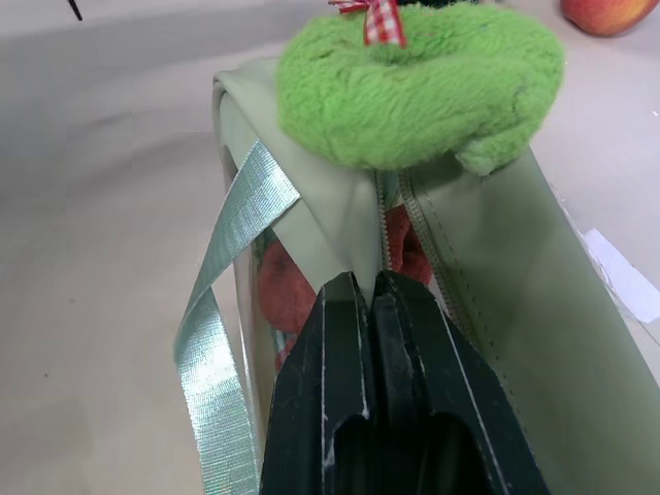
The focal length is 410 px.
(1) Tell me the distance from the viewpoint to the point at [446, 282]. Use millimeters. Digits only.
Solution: 107
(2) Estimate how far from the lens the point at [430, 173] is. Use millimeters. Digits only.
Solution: 109
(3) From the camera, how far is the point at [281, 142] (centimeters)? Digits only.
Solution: 10.6
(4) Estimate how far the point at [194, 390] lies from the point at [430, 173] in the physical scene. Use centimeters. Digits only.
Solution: 9.7
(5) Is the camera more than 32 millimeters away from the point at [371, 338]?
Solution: Yes
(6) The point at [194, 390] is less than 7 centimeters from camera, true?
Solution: No
